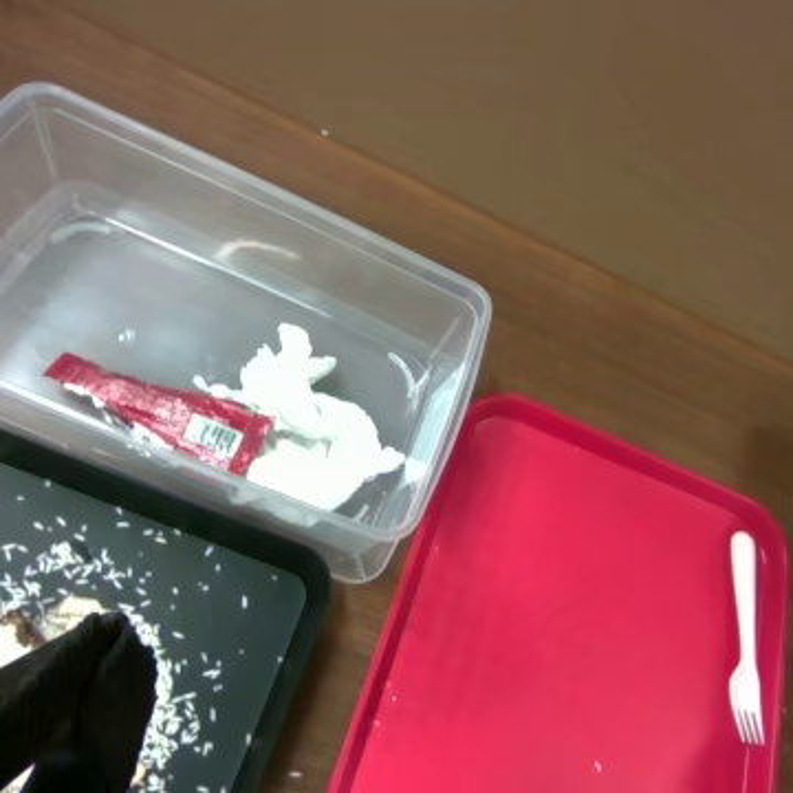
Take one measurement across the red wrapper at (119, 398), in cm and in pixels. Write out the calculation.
Actual size ~ 13.6 cm
Opposite edges: (44, 374), (260, 445)
Apparent size = sqrt((260 - 44)**2 + (445 - 374)**2) = 227 px
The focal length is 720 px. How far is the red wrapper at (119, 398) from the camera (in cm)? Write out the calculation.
Distance from the camera = focal length * actual size / apparent size = 720 * 13.6 / 227 = 43.1 cm
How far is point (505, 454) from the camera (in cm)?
54.5
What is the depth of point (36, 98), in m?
0.426
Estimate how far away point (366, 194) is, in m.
0.603
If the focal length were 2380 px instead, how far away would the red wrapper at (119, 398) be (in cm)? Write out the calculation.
Distance from the camera = focal length * actual size / apparent size = 2380 * 13.6 / 227 = 142.6 cm
